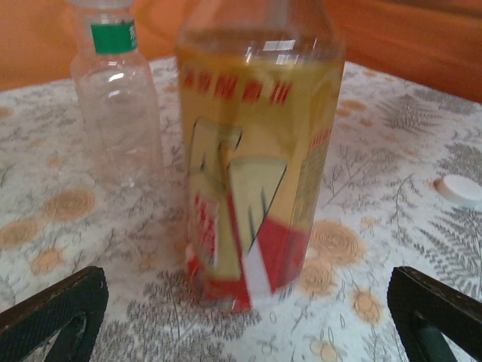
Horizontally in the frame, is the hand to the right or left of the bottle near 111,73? Right
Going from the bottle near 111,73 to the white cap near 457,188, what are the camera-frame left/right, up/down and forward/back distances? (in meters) Right: 0.306 meters; down: 0.082 meters; forward: 0.090 meters
